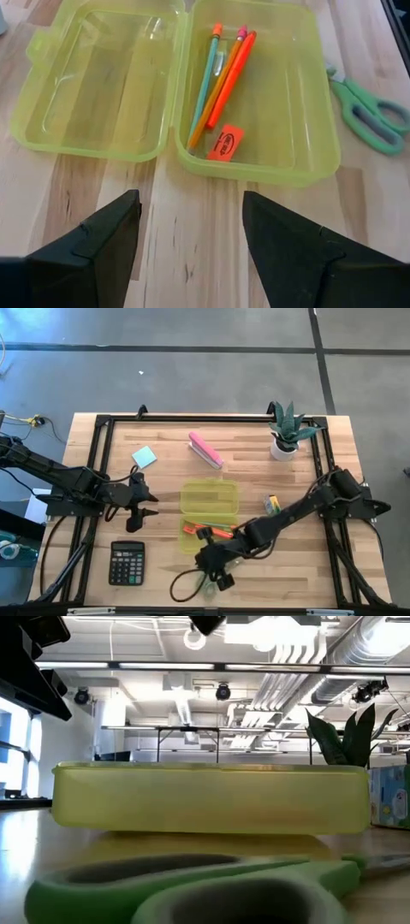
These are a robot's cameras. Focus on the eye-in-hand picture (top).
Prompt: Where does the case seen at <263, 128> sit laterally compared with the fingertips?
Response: 0.086 m to the right

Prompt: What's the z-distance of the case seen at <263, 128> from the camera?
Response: 0.289 m

